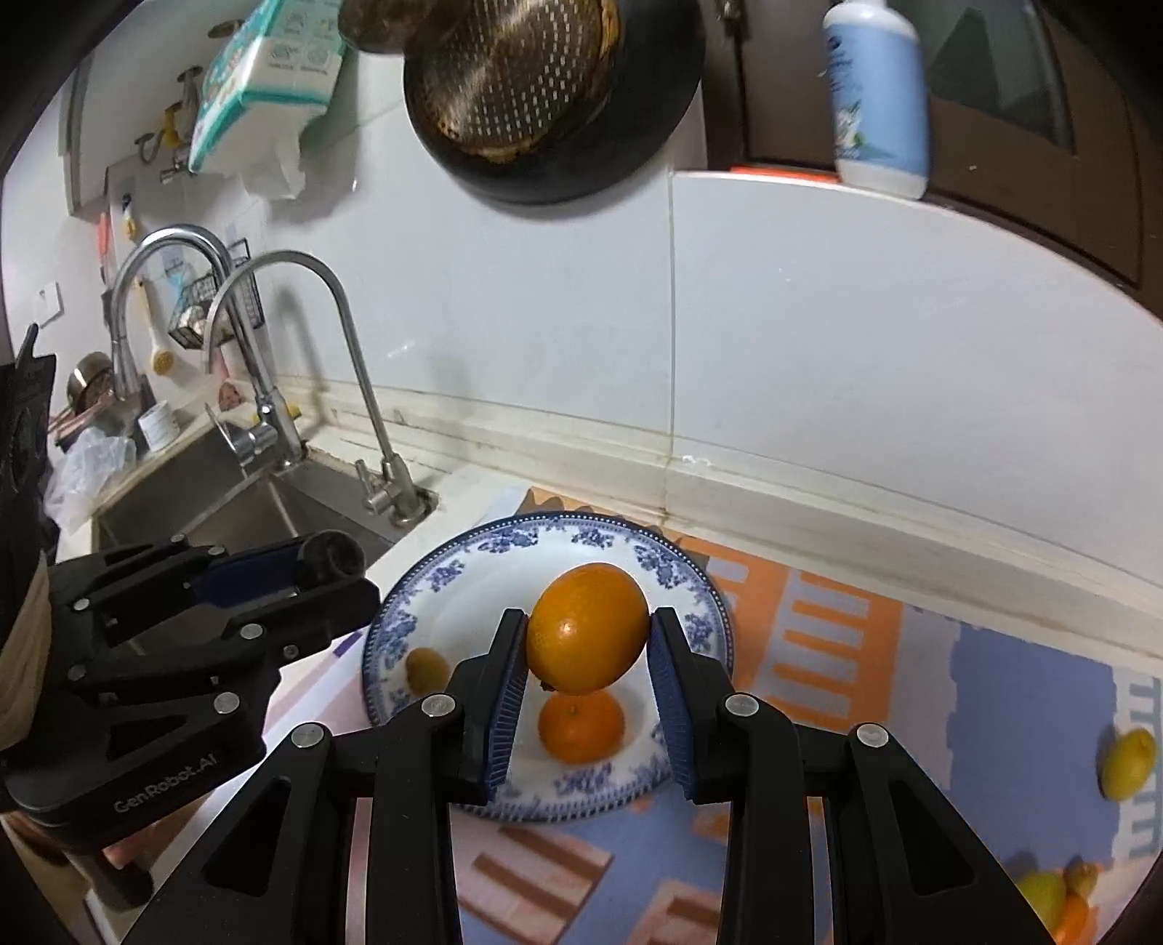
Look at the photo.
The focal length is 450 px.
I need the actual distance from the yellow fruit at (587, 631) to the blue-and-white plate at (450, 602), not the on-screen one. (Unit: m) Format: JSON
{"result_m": 0.199}
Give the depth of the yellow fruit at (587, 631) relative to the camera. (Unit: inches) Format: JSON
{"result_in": 4.2}
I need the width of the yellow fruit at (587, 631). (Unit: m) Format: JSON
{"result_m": 0.030}
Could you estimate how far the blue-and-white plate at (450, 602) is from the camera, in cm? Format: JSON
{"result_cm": 28.1}
